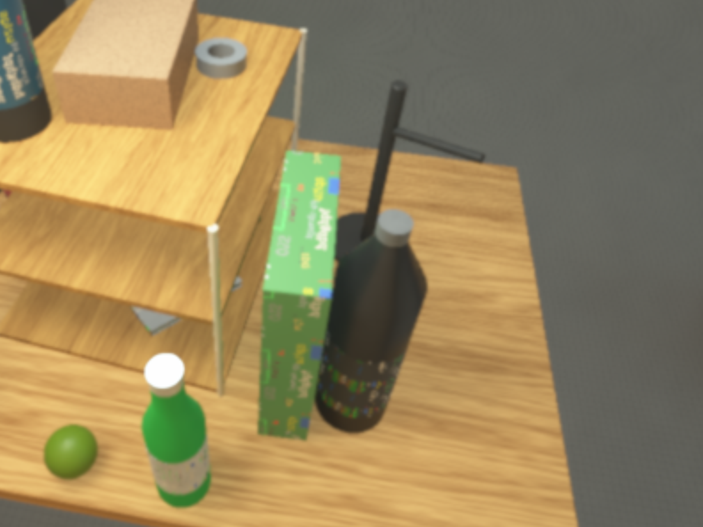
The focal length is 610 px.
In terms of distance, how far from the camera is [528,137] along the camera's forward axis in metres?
2.62

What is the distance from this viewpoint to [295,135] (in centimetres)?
88.5

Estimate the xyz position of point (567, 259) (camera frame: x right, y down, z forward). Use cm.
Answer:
(71.8, -1.7, 218.4)

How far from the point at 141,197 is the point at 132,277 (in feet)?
0.48

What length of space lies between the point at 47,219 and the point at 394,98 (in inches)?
17.29

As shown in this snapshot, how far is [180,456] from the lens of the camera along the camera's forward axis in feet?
1.83

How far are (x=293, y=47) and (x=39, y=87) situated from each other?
30.9 cm

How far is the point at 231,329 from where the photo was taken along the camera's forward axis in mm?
795

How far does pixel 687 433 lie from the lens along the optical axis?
5.934 feet

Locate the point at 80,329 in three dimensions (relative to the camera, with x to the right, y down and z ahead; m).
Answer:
(-0.350, 0.086, 0.762)

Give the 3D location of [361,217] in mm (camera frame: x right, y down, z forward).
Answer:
(14, -72, 955)

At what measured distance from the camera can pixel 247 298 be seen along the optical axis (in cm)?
83.0

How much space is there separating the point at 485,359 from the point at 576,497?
100.1 cm

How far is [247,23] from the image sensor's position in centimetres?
76.1

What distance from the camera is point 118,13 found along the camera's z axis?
0.63 metres

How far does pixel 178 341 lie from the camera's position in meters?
0.77
